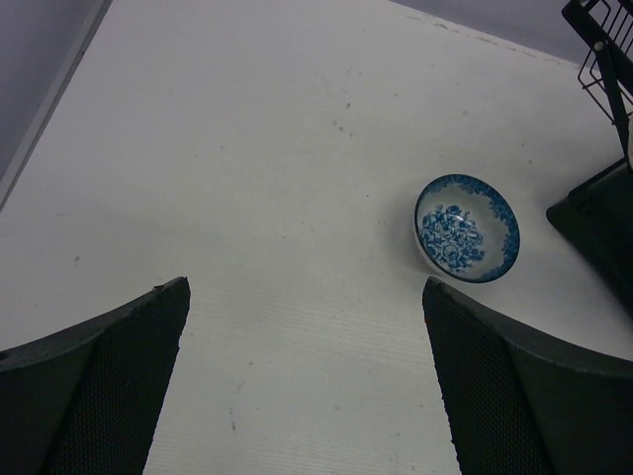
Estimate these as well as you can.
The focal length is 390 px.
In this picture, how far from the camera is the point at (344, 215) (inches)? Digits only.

17

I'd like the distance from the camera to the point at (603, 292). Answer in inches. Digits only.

18

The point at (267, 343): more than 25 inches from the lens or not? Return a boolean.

false

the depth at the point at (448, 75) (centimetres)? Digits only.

53

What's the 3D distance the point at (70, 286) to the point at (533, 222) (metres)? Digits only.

0.51

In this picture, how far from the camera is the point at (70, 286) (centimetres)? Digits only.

35

